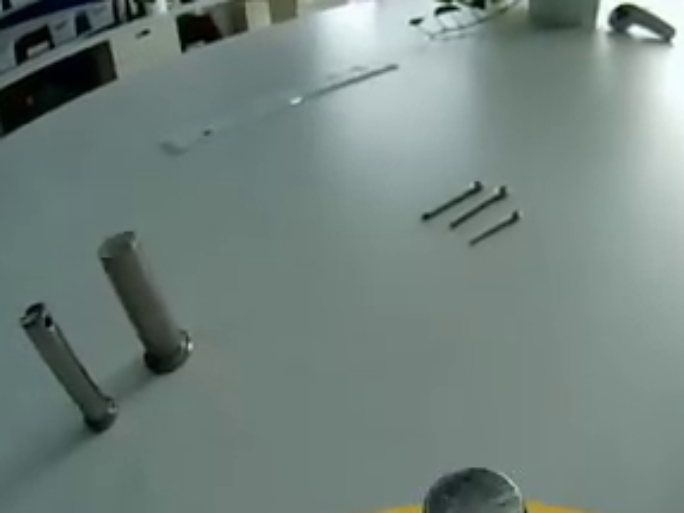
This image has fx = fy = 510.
[request] How much extra depth does pixel (406, 101) have over pixel (627, 337)? [cm] Digits only.
[reply] 28.4
[request] How much extra depth does pixel (670, 134) have over pixel (506, 249)? [cm] Digits only.
[reply] 9.9
[request] How much extra depth does pixel (115, 94) have over pixel (475, 459)? [cm] Digits only.
[reply] 62.4
[request] Report the depth value at pixel (437, 158). [cm] Digits only.
[reply] 36.0
